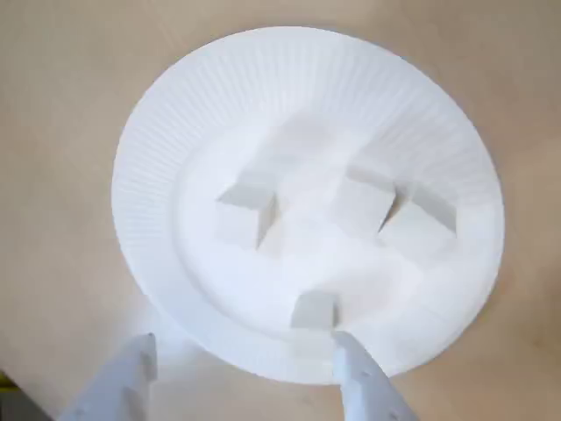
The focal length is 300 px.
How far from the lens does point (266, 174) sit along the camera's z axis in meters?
0.139

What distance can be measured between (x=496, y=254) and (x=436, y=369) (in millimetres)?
76

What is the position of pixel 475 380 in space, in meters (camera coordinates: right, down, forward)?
(0.116, 0.079, 0.160)

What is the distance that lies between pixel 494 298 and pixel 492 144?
0.071m

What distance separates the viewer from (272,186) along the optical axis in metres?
0.141

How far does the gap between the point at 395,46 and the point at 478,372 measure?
16.1 cm

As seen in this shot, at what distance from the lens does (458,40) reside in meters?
0.104

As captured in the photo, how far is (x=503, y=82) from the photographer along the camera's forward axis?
0.349 ft

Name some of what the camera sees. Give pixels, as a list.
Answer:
- round white plate [176, 115]

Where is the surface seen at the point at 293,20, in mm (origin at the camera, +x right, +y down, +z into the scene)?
(14, -77, 112)

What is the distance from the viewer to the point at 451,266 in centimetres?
13.3

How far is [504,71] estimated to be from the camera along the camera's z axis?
105 mm

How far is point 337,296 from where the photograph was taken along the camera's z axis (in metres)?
0.158

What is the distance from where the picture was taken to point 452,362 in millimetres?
159
